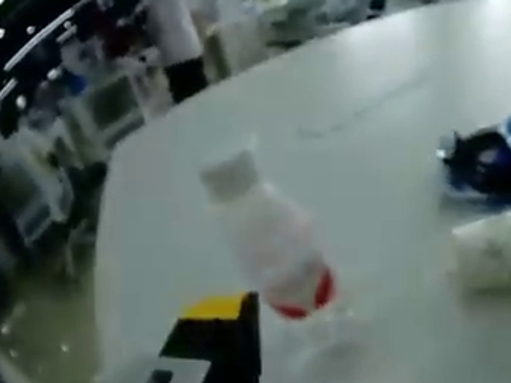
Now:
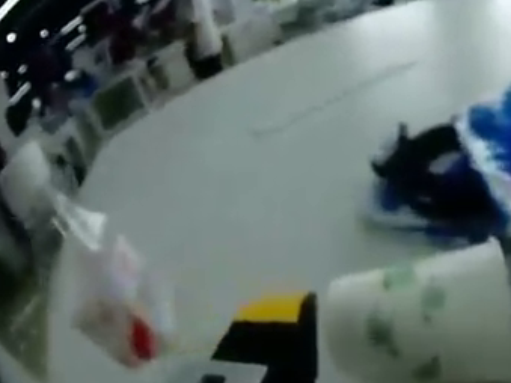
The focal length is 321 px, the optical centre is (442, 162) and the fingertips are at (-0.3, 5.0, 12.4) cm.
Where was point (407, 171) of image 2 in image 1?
[466, 162]
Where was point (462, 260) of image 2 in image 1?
out of view
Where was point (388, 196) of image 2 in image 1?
[454, 180]
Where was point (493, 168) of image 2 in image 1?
out of view
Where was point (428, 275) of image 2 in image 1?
out of view
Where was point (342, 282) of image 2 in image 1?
[461, 229]
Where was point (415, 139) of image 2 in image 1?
[467, 140]
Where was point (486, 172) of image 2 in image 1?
out of view
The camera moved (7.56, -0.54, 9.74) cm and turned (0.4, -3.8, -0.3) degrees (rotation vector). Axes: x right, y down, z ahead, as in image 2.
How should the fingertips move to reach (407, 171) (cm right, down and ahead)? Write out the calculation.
In image 1: (466, 162)
Lens distortion: small
With the camera's turn undone = (466, 162) rotated by (-0.4, 3.8, 0.3) degrees = (488, 164)
Parallax in x = 488 − 407 = 81 px
Pixels from centre = 488 − 442 = 46 px
Depth = (focal length × move right − pixels from centre × move ahead) / parallax = (321 × 7.56 − 46 × 9.74) / 81 = (2426.76 − 448.04) / 81 = 1978.72 / 81 = 24.4 cm
Right of the camera = (x − centre x) × depth / focal length = (407 − 442) × 24.4 / 321 = -2.7 cm
Down from the camera = (y − centre y) × depth / focal length = (171 − 162) × 24.4 / 321 = 0.7 cm
Offset = (right, down, depth) − fingertips = (-2.7, 0.7, 24.4) − (-0.3, 5.0, 12.4) = (-2.4, -4.3, 12.0) cm
Between the fingers? no
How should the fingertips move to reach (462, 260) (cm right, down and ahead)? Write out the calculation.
In image 1: out of view, so can't triangulate
Depth by eye ≈ 13.5 cm
Right of the camera = (x − centre x) × depth / focal length = (462 − 442) × 13.5 / 321 = 0.8 cm
Down from the camera = (y − centre y) × depth / focal length = (260 − 162) × 13.5 / 321 = 4.1 cm
Offset = (right, down, depth) − fingertips = (0.8, 4.1, 13.5) − (-0.3, 5.0, 12.4) = (1.1, -0.9, 1.1) cm
Between the fingers? maybe
